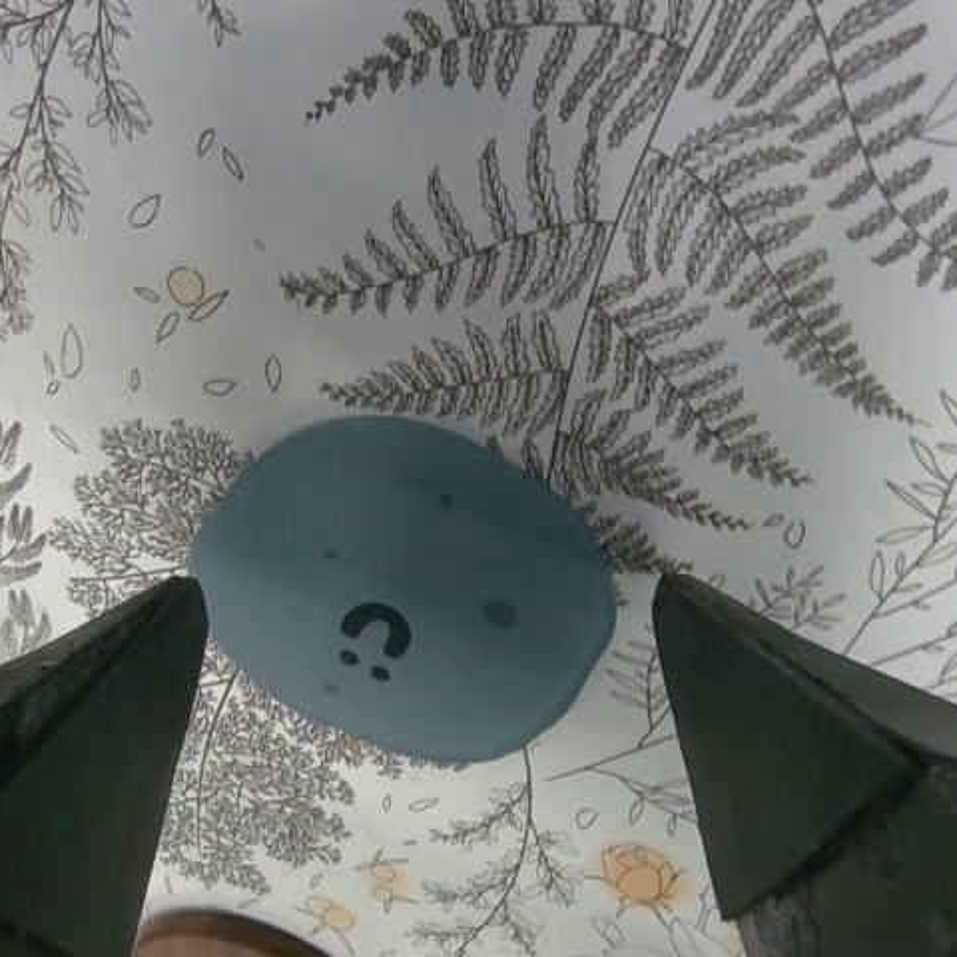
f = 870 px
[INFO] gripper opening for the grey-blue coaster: 8.1 cm
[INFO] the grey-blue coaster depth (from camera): 17.1 cm
